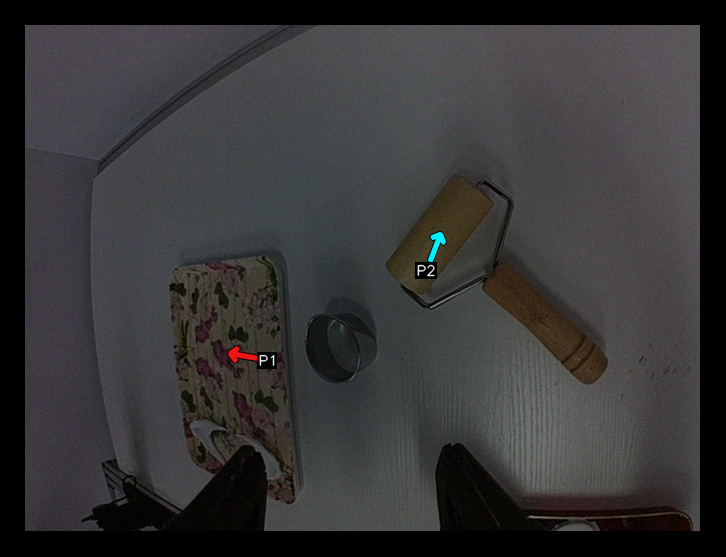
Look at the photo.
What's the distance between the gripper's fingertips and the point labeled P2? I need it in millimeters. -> 198
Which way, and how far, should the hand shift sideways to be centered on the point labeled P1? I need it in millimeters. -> 155 to the left
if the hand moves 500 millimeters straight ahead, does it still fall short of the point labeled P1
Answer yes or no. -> no
